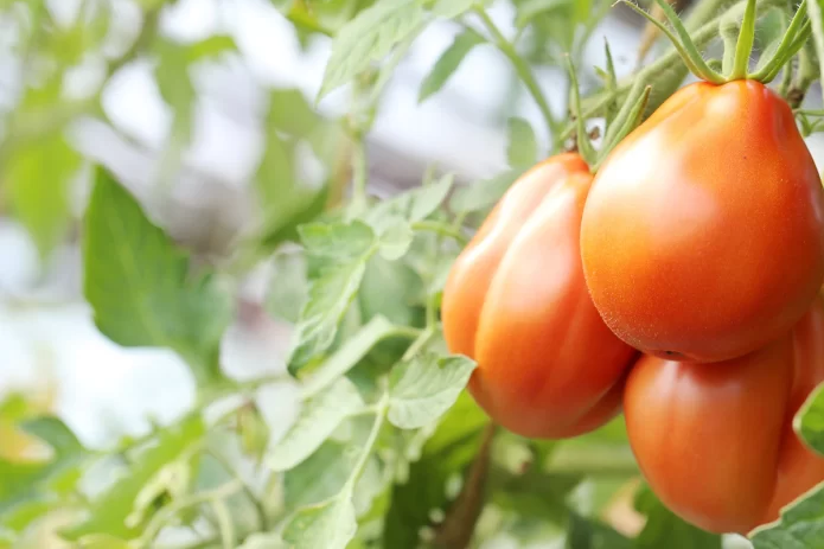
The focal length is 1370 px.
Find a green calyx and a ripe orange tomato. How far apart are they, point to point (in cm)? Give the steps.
Green calyx: at (733, 48), depth ~ 41.0 cm
Ripe orange tomato: at (536, 312), depth ~ 44.0 cm
Difference across the image ~ 9.9 cm
Depth difference = 44.0 - 41.0 = 3.0 cm
Distance = sqrt(difference across the image**2 + depth difference**2) = sqrt(9.9**2 + 3.0**2) = 10.3 cm
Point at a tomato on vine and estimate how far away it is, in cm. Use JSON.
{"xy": [709, 214], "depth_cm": 38.5}
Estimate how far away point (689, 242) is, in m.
0.385
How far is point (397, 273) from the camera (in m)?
0.580
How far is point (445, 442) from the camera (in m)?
0.612
